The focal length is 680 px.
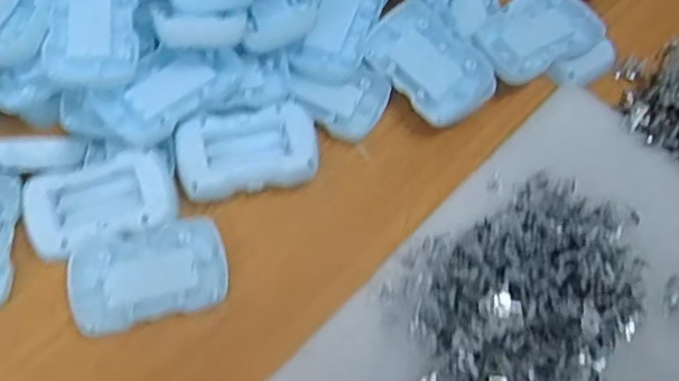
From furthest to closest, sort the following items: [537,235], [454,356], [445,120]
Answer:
[445,120] > [537,235] > [454,356]

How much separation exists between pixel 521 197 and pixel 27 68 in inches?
12.81

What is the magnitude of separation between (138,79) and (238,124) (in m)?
0.068

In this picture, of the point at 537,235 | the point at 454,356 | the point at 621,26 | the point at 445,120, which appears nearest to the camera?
the point at 454,356

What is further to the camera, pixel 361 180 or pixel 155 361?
pixel 361 180

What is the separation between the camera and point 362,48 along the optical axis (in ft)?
1.578

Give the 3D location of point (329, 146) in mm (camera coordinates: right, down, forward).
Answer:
(-7, -30, 469)

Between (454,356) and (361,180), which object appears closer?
(454,356)

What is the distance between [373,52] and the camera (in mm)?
488

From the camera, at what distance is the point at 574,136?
478 mm

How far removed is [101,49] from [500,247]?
272mm

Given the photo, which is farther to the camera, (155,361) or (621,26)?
(621,26)

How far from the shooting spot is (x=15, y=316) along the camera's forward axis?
1.329ft

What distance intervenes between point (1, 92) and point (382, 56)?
9.93 inches

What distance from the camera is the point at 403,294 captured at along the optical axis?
40.8 cm

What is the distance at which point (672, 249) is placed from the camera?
0.436 m

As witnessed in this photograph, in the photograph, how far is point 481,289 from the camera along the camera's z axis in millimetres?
390

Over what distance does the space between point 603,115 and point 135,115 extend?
1.056ft

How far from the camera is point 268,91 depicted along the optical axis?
46.1cm

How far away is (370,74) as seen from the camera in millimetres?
484

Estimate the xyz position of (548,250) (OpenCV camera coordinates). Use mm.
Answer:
(124, 36, 407)

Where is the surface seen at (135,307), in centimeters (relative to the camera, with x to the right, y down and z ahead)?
(-11.7, 6.7, 39.2)
